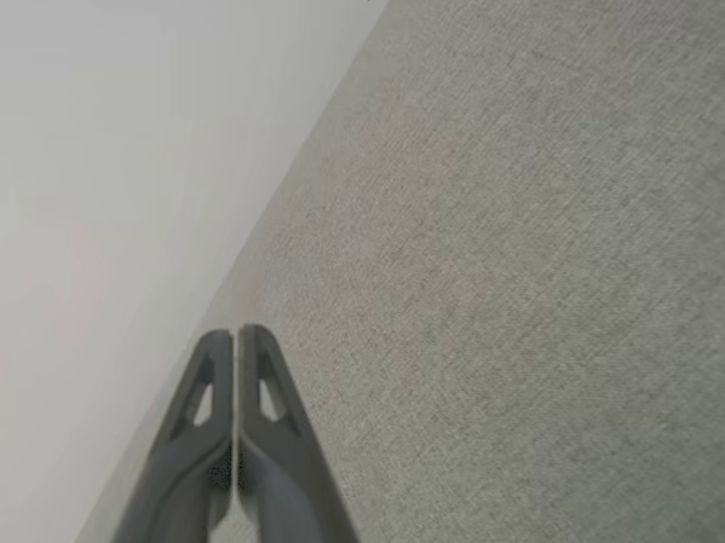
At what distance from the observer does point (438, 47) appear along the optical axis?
301 mm

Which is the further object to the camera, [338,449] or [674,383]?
[338,449]

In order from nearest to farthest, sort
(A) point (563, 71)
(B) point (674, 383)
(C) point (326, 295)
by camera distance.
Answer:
1. (B) point (674, 383)
2. (A) point (563, 71)
3. (C) point (326, 295)

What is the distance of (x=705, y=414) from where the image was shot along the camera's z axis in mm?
157

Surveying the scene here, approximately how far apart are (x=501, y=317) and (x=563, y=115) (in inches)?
2.80

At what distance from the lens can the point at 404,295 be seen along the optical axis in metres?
0.25

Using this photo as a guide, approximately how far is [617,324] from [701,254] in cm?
2.6

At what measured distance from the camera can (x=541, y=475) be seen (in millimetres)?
182

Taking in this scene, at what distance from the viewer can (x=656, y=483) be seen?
16.1 centimetres

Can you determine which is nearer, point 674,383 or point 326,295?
point 674,383

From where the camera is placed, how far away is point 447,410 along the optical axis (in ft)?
0.70

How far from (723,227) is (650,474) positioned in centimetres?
6.2

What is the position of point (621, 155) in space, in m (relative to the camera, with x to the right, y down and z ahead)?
(0.075, -0.035, 0.195)

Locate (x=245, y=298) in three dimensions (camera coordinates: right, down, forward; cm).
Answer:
(-7.6, 1.8, 38.8)

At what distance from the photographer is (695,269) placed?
168 mm

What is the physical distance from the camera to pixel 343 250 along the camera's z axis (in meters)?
0.30

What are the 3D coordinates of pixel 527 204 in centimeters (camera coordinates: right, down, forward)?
(5.4, -2.3, 21.6)

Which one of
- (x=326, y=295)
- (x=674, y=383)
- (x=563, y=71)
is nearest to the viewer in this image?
(x=674, y=383)

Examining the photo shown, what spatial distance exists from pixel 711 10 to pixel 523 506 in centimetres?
14.9

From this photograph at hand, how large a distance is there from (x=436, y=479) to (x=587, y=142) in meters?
0.12

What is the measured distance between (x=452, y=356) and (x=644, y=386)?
6.4 centimetres

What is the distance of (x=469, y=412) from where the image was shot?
20.8 centimetres
